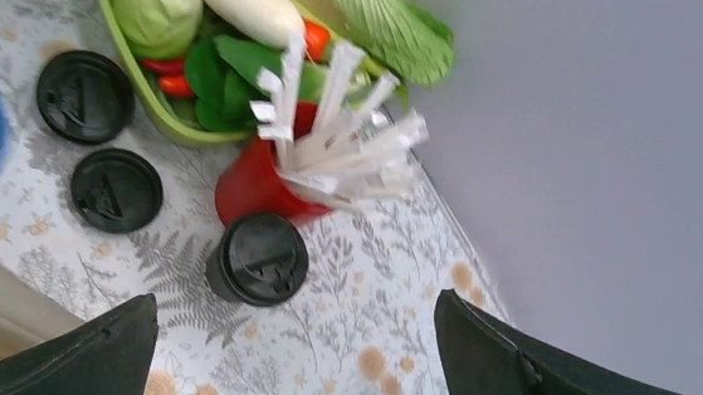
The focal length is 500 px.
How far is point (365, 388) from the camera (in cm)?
60.1
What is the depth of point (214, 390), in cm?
51.8
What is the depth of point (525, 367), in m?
0.091
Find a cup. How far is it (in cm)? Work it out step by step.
Position in the image: (257, 267)
Endpoints: (257, 214), (257, 306)
Apparent span = 306 - 214 = 92 px
Actual span ≈ 8.4 cm
Distance from the camera = focal length × actual span / apparent span = 500 × 8.4 / 92 = 45.7 cm
